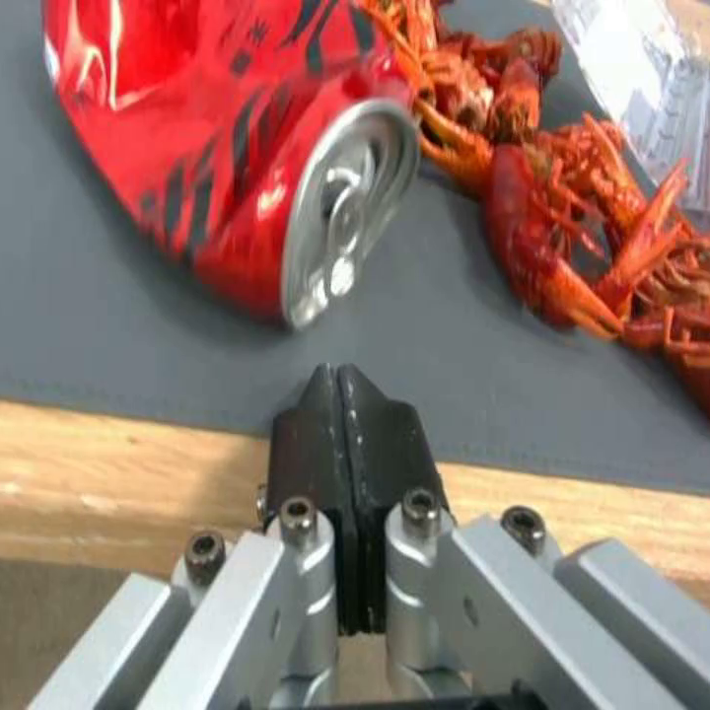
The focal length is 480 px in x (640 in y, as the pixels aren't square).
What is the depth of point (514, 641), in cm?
6.7
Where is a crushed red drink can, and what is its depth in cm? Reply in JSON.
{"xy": [246, 124], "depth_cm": 13.3}
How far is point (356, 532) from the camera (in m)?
0.093
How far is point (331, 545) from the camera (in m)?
0.086
